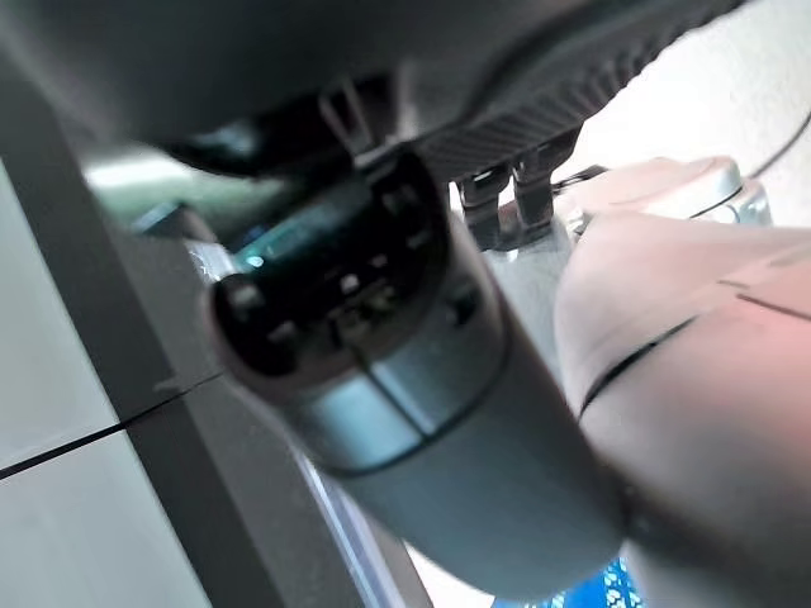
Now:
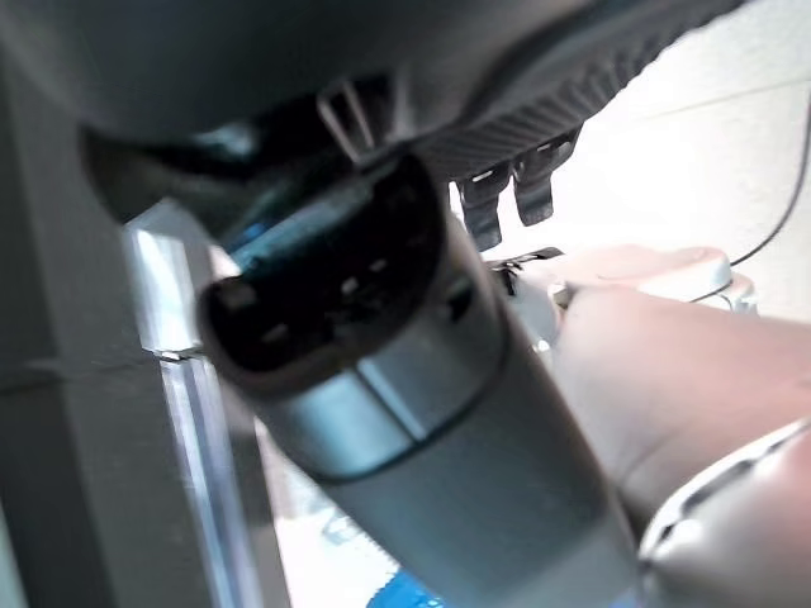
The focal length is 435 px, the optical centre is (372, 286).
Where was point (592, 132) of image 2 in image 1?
hidden
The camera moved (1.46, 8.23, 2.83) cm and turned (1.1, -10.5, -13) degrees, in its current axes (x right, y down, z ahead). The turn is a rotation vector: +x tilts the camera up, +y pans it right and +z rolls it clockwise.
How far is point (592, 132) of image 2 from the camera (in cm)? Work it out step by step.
Same point in image 1: hidden, so can't triangulate
Depth by eye ≈ 58.2 cm
